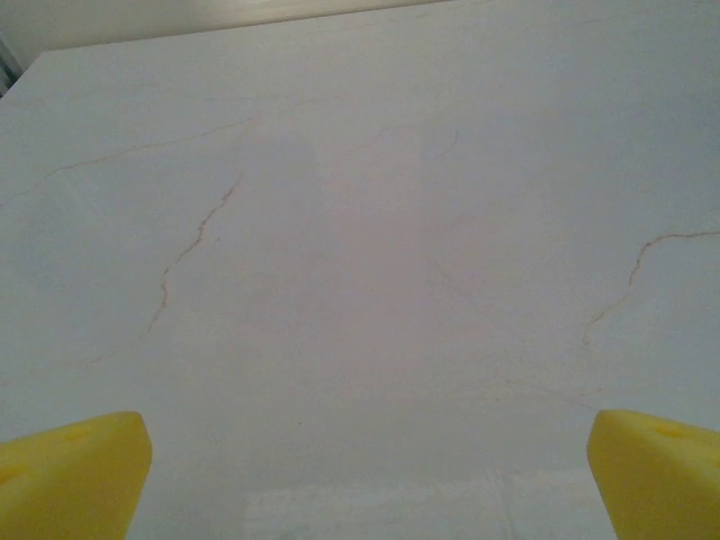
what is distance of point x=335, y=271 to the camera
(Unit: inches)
about 8.0 inches

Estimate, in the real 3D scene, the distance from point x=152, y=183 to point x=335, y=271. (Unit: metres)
about 0.134 metres

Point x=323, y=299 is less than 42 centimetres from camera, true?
yes

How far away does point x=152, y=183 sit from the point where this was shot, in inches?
about 10.2 inches

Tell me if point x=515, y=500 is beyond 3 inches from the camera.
yes

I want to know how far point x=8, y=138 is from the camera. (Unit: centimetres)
about 30.7 centimetres

